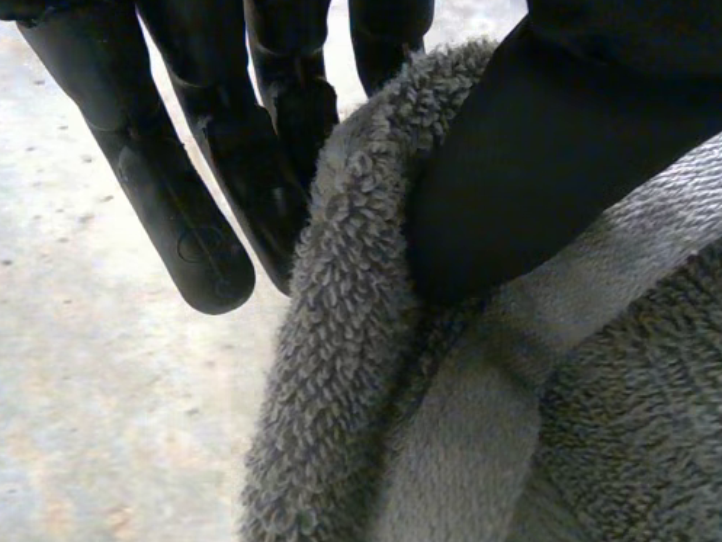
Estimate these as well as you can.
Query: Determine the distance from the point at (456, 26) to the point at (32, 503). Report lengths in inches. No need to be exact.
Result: 38 in
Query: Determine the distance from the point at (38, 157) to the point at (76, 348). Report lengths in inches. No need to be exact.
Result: 10 in
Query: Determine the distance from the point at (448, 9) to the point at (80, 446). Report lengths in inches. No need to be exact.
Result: 36 in
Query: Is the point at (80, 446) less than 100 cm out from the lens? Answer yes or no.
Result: yes
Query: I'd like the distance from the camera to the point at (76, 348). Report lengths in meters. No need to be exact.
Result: 0.68 m
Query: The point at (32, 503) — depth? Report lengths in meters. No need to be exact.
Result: 0.61 m
